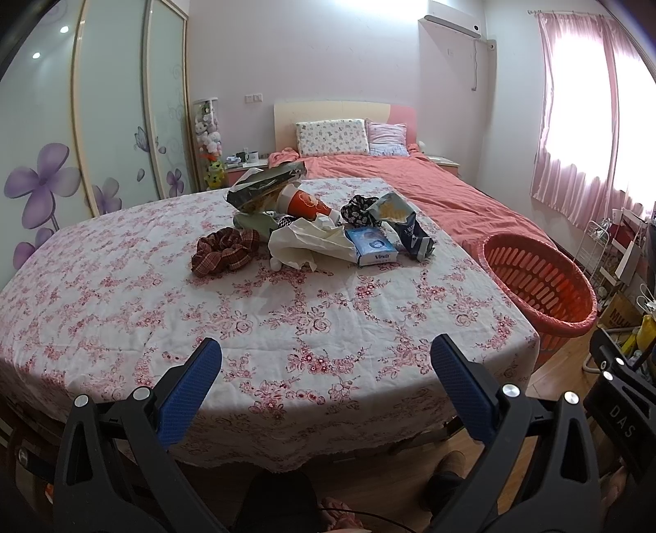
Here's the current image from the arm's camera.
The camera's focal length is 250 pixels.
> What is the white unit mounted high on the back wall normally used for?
cooling
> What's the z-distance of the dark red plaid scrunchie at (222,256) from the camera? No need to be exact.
308 mm
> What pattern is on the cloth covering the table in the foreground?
pink and red flowers
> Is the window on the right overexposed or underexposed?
overexposed
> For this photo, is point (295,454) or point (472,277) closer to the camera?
point (295,454)
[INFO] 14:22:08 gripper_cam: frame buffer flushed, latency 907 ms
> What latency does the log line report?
907 ms
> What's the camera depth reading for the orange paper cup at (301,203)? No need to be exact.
331 mm
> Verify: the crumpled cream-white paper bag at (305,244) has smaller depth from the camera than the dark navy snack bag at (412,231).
yes
